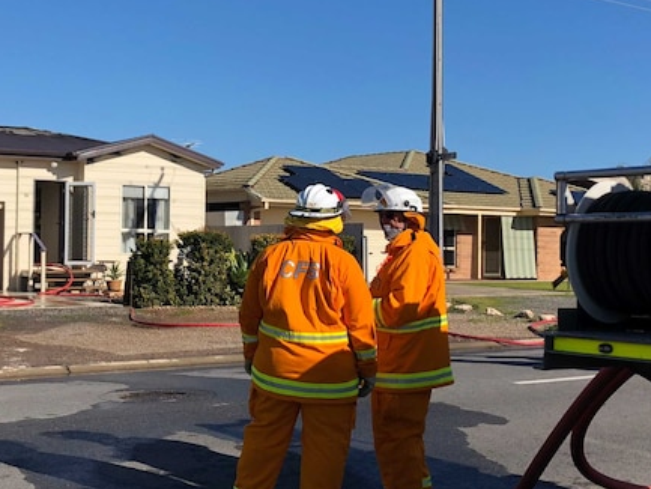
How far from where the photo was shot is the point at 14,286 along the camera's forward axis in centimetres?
1917

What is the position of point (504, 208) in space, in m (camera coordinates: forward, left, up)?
(30.63, -5.56, 1.12)

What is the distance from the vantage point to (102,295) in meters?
19.1

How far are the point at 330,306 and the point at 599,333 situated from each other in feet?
4.30

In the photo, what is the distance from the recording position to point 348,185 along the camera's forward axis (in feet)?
91.6

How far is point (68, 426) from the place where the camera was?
7804 millimetres

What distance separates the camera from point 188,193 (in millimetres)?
21106

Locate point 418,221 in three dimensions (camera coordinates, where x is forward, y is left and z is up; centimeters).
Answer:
(560, -53, 13)

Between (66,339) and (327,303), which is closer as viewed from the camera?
(327,303)

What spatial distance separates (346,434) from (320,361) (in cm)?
41

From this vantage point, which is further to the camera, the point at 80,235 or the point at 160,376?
the point at 80,235

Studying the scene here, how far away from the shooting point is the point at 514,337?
1665 cm

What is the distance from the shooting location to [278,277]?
4994mm

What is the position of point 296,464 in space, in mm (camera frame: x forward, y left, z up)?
(6829, 205, -1560)

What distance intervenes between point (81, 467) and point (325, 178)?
863 inches

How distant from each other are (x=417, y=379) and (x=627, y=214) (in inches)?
56.1

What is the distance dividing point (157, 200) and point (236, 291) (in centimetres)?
354

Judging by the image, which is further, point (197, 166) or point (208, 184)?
point (208, 184)

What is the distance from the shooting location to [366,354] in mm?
4977

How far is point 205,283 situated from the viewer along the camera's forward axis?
57.9 ft

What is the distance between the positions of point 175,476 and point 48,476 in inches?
32.7

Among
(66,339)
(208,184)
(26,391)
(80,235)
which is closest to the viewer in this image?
(26,391)

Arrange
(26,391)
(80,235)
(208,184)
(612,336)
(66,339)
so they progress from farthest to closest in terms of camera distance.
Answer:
(208,184) > (80,235) > (66,339) > (26,391) > (612,336)
